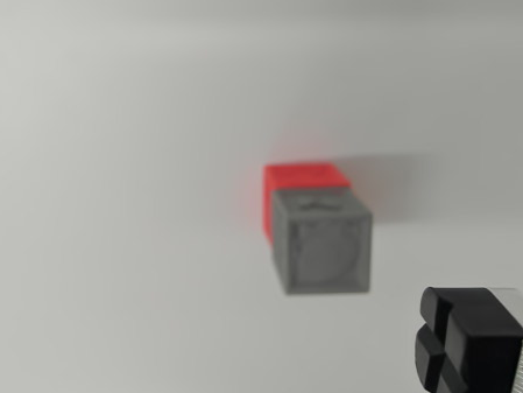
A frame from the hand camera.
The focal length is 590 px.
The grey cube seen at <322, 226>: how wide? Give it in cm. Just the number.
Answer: 6.4
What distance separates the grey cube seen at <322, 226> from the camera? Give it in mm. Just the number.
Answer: 369
